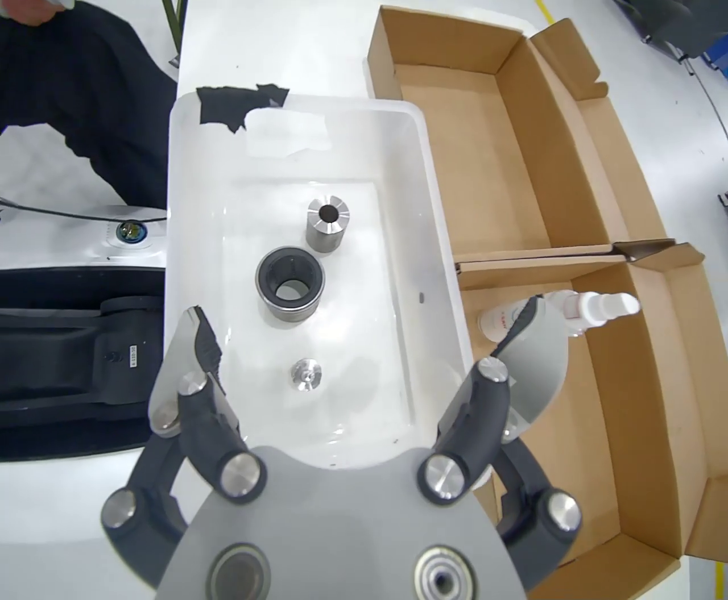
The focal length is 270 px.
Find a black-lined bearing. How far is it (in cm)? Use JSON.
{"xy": [289, 265], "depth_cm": 22.6}
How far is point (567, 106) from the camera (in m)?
0.374
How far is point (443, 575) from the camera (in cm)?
4.4
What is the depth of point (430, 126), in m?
0.347
